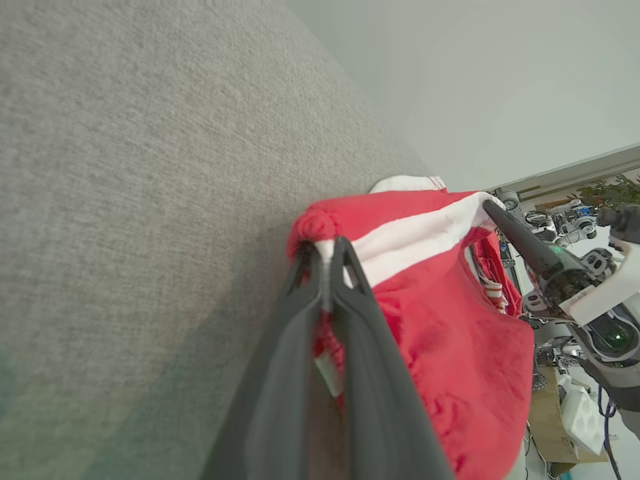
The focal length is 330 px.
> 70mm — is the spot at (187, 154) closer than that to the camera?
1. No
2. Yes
1
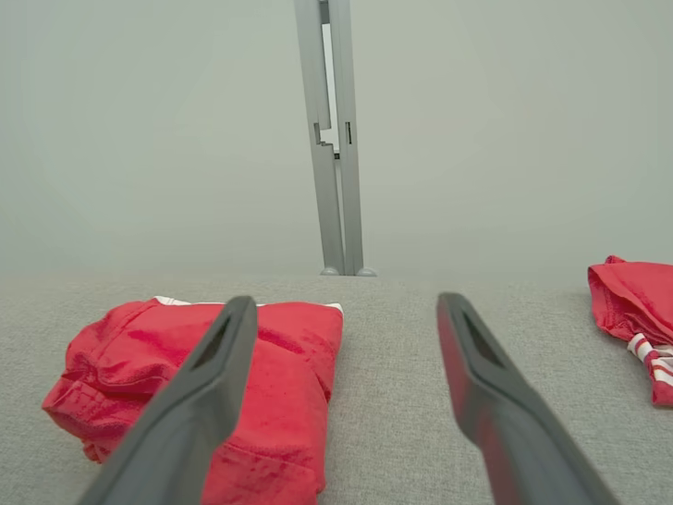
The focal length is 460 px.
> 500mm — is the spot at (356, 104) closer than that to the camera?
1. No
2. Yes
1
